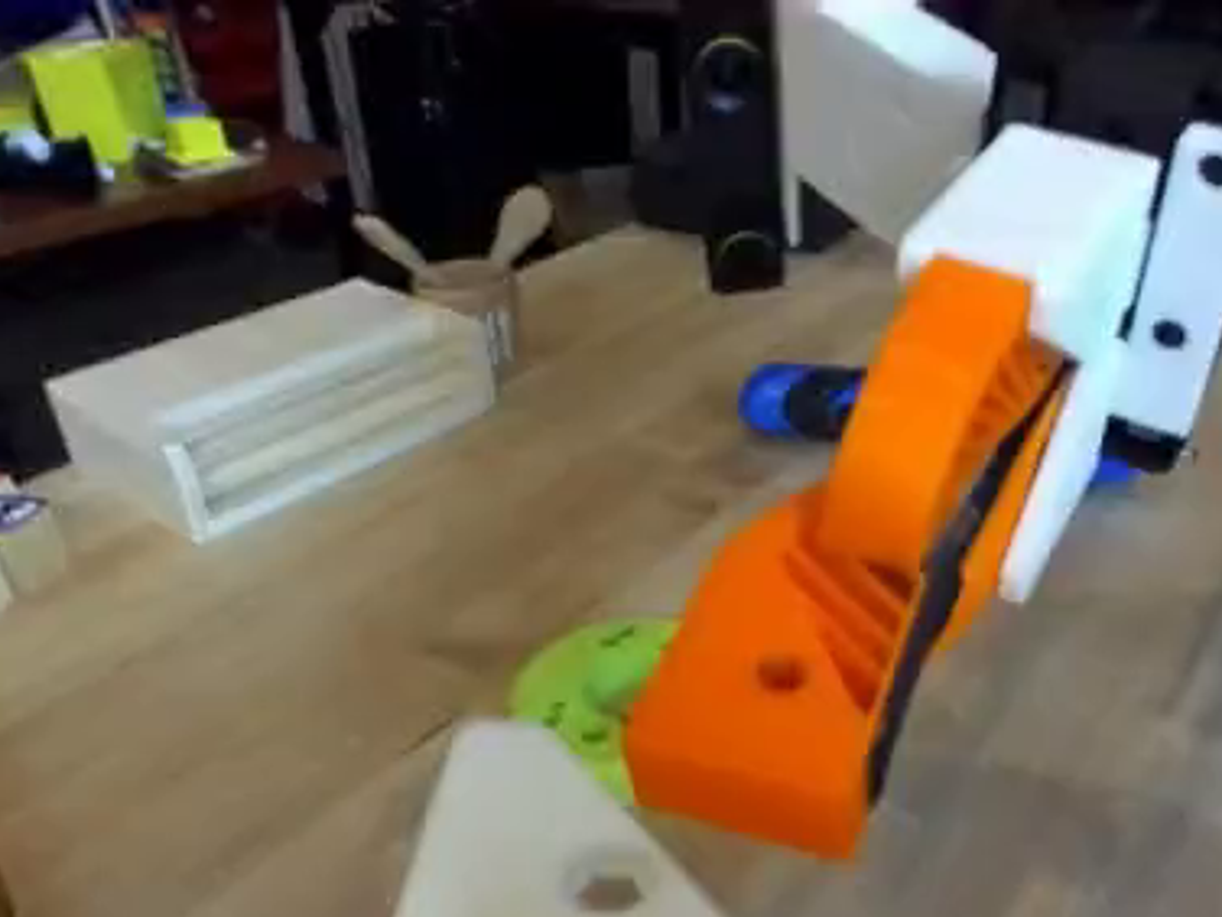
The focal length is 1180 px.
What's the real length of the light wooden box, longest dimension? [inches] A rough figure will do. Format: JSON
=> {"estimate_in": 8}
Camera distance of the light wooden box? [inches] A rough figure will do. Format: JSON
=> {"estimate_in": 22}
